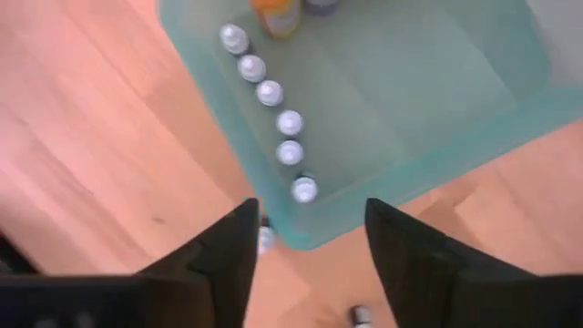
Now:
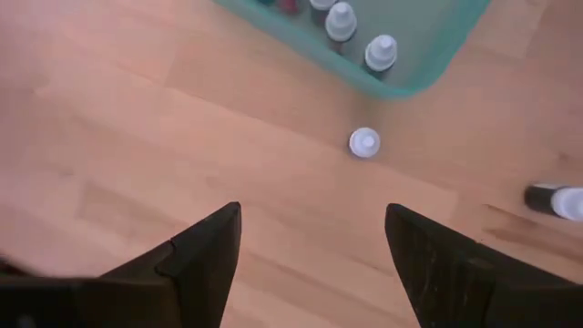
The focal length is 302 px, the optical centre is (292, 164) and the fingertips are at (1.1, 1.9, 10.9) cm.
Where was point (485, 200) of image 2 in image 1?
[326, 301]
